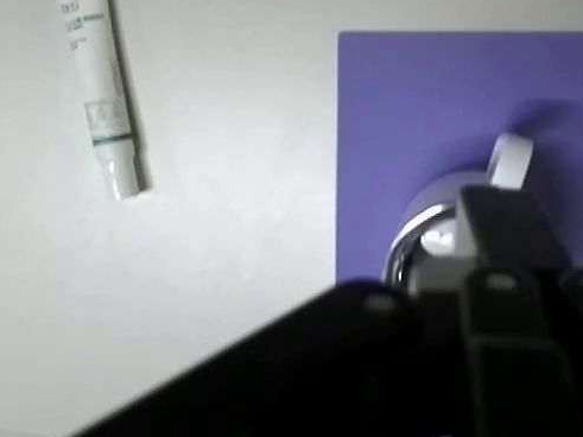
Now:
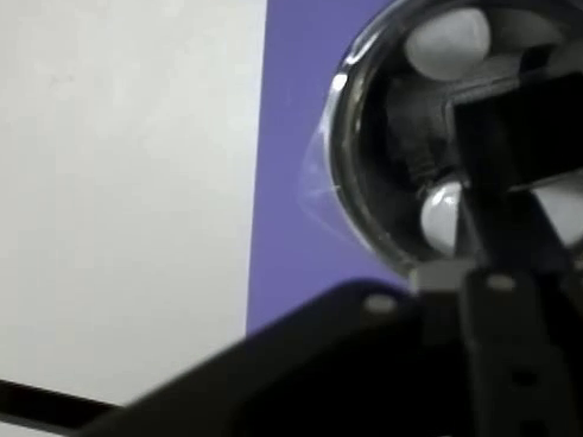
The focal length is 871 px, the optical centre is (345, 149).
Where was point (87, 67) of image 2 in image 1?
[226, 250]
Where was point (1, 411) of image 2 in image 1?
out of view
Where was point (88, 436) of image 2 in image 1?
on the gripper
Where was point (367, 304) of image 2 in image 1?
on the gripper
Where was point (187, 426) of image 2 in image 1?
on the gripper
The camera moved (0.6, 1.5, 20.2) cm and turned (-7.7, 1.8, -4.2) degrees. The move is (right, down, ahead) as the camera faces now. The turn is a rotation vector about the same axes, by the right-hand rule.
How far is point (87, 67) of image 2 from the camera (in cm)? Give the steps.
Same point in image 1: (226, 250)
Lens distortion: small
With the camera's turn undone = (226, 250) rotated by (7.7, -1.8, 4.2) degrees = (196, 123)
Shift in x = 196 − 87 = 109 px
Pixels from centre = 196 − 345 = -149 px
Depth = (focal length × move right − pixels from centre × move ahead) ÷ shift = (871 × 0.6 − (-149) × 20.2) ÷ 109 = (522.6 − (-3009.8)) ÷ 109 = 3532.4 ÷ 109 = 32.4 cm
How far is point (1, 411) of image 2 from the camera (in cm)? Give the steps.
Same point in image 1: out of view, so can't triangulate
Depth by eye ≈ 37.3 cm
